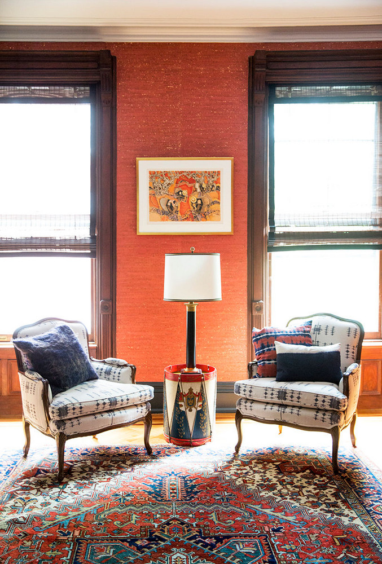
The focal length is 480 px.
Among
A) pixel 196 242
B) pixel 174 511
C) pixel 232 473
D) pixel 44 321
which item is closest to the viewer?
pixel 174 511

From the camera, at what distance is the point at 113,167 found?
170 inches

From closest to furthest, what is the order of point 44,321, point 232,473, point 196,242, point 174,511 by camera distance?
point 174,511, point 232,473, point 44,321, point 196,242

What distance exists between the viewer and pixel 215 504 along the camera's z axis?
270 centimetres

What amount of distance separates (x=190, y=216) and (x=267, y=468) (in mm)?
2226

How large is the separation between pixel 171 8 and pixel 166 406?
324 centimetres

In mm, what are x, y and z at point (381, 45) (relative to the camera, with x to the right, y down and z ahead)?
(1716, -2130, 4344)

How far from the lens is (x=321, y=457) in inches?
132

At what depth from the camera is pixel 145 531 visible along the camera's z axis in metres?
2.44

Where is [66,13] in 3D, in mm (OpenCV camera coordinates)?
(-1065, -2292, 4113)

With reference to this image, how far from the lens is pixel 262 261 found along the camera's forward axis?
4410 millimetres

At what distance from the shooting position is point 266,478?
3021 millimetres

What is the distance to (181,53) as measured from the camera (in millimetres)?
4289

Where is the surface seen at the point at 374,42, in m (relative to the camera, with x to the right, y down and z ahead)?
(1.66, -2.16, 4.34)

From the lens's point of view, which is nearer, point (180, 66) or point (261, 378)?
point (261, 378)

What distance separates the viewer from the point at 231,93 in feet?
14.1

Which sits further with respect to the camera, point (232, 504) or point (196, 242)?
point (196, 242)

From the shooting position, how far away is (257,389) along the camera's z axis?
11.0ft

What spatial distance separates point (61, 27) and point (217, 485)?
12.9 feet

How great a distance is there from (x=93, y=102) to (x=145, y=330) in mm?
2124

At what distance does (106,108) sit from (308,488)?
11.3 ft

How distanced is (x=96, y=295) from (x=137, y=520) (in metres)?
2.31
